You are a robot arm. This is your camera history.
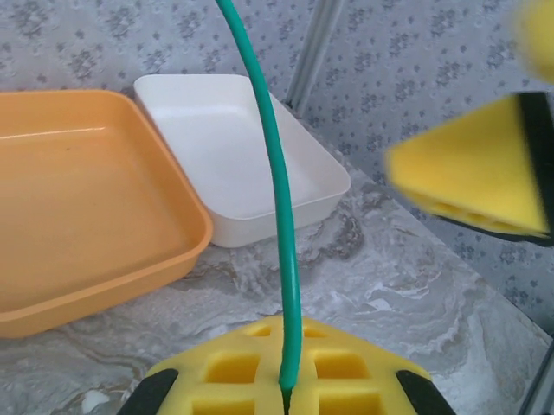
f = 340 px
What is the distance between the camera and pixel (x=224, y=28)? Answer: 631 millimetres
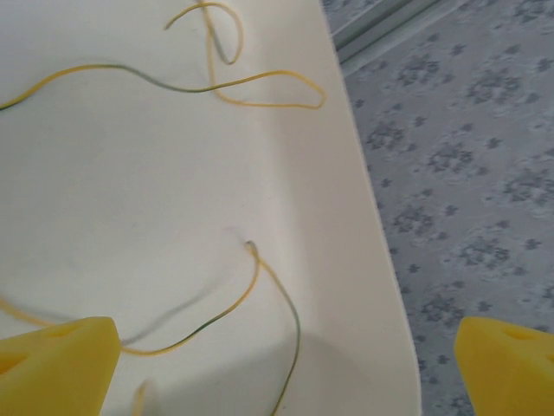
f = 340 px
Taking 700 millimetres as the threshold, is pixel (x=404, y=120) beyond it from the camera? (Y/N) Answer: N
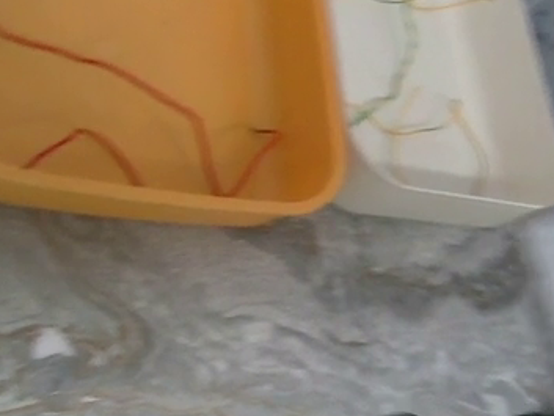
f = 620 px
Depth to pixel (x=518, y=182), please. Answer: 577 millimetres
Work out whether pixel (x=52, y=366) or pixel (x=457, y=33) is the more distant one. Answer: pixel (x=457, y=33)
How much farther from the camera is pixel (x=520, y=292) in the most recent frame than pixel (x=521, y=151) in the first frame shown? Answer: 442 millimetres
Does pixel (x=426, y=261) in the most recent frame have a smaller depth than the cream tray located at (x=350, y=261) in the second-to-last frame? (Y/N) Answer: N
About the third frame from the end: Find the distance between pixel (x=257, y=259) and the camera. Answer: 479 millimetres
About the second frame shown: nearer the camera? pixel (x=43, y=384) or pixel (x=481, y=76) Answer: pixel (x=43, y=384)
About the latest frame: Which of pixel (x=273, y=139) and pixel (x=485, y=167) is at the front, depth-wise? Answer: pixel (x=273, y=139)
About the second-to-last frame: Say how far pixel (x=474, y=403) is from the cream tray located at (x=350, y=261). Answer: 155 millimetres
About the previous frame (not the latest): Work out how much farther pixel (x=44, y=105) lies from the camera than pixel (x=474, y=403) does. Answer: 75 millimetres
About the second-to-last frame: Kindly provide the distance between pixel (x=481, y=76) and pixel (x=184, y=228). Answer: 365 millimetres
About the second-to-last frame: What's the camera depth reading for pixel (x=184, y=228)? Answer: 201 millimetres
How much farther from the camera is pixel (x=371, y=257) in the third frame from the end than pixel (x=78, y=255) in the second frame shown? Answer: 394 millimetres
